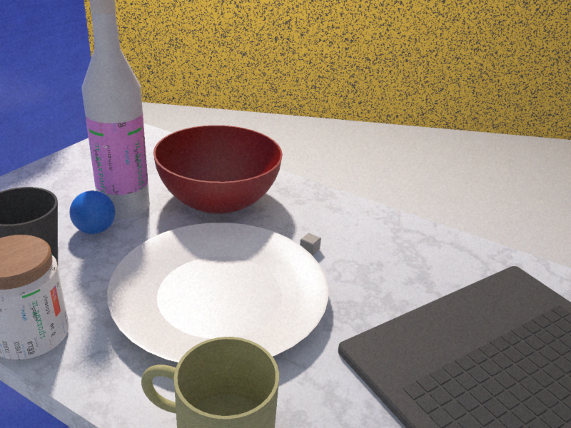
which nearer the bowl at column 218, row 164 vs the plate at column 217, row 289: The plate.
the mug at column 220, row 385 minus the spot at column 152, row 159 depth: -42.6 cm.
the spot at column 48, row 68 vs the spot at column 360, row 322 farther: The spot at column 48, row 68.
